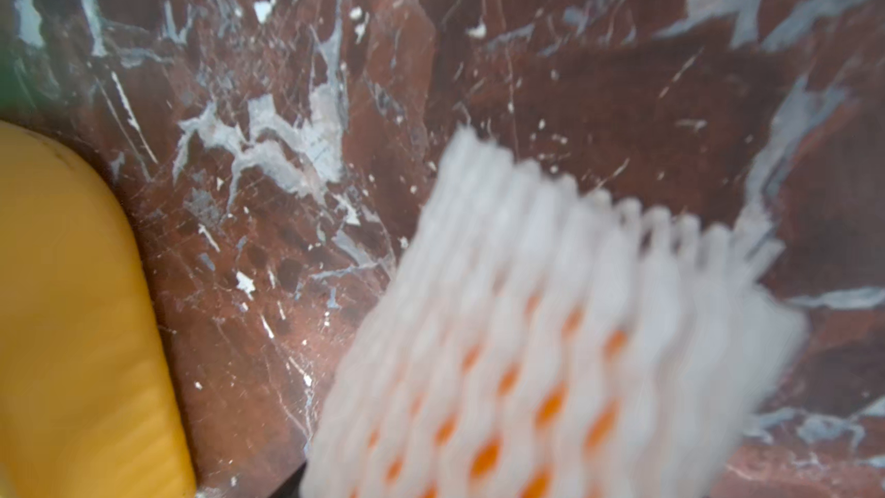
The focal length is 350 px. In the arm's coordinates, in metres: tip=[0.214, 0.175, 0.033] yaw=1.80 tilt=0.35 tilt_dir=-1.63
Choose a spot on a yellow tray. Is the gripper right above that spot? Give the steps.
Yellow tray: pixel (98, 484)
Where the gripper would land: (512, 392)
Gap right in the image ≈ -0.173 m
Gap up in the image ≈ -0.060 m
Image right, in the arm's axes = (cos(yaw), sin(yaw)) = (cos(1.80), sin(1.80)) = (-0.227, 0.974)
Image up, in the arm's axes = (-sin(yaw), cos(yaw)) = (-0.974, -0.227)
Move = gap right · image right + gap up · image up = -0.173 · (-0.227, 0.974) + (-0.060) · (-0.974, -0.227) = (0.098, -0.155) m
New position = tip + move = (0.214, 0.175) + (0.098, -0.155) = (0.312, 0.020) m
Length of the move = √(0.098² + (-0.155)²) = 0.183 m
Lined up (within 0.02 m)? 0.183 ≥ 0.02, so no
